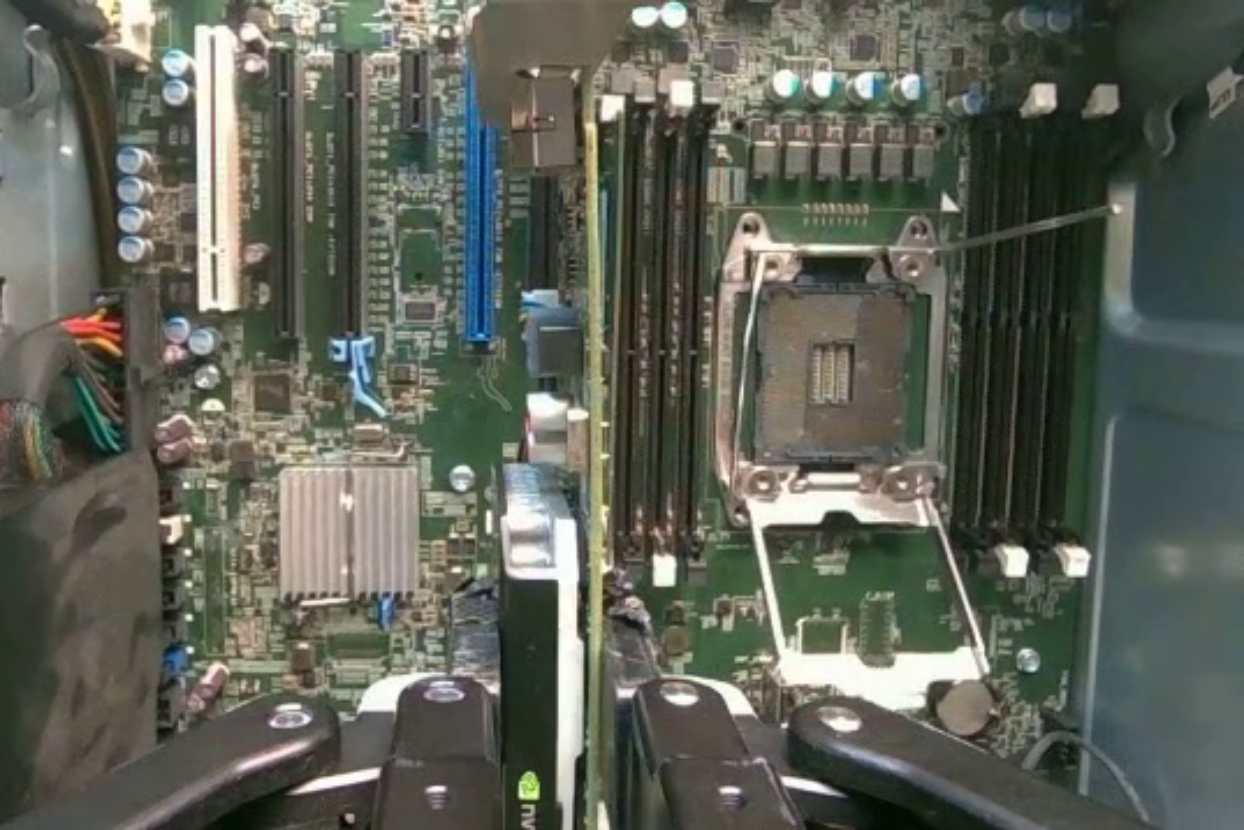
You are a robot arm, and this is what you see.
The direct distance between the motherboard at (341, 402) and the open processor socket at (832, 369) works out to 6.3 inches.
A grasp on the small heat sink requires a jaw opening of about 1.8 inches.
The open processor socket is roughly 3.0 inches across.
